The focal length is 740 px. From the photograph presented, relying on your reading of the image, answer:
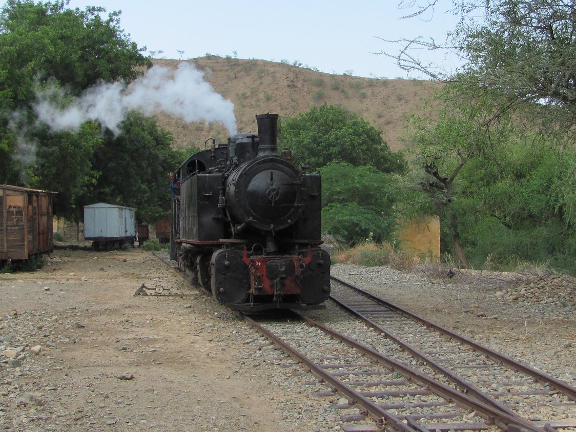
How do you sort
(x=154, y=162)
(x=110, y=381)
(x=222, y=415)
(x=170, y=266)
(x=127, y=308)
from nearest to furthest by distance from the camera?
1. (x=222, y=415)
2. (x=110, y=381)
3. (x=127, y=308)
4. (x=170, y=266)
5. (x=154, y=162)

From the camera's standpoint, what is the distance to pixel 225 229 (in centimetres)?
1261

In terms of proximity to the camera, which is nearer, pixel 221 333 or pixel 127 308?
pixel 221 333

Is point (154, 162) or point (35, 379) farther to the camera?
point (154, 162)

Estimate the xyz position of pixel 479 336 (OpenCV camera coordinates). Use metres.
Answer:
(2.63, 1.66, 10.42)

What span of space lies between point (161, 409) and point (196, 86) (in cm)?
1608

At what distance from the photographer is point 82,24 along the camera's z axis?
31.6 metres

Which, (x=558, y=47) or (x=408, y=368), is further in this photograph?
(x=558, y=47)

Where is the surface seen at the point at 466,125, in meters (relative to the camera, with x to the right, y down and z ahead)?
(3.15, -1.60, 13.17)

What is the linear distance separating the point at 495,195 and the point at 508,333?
14.5 m

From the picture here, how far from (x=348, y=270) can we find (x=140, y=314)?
31.9 ft

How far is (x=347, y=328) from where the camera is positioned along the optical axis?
11060 millimetres

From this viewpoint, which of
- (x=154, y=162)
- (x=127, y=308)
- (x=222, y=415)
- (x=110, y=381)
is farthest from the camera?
(x=154, y=162)

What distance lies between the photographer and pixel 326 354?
9.13 m

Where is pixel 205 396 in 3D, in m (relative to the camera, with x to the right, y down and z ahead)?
(-0.79, 1.73, 7.24)

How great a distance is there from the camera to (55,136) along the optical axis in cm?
2580

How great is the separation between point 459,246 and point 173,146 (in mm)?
47331

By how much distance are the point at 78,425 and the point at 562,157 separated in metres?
15.2

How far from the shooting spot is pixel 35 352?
30.5ft

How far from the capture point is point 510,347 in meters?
9.63

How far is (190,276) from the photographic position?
16611mm

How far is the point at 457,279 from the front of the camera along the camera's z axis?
18107 mm

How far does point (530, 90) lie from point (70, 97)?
1920cm
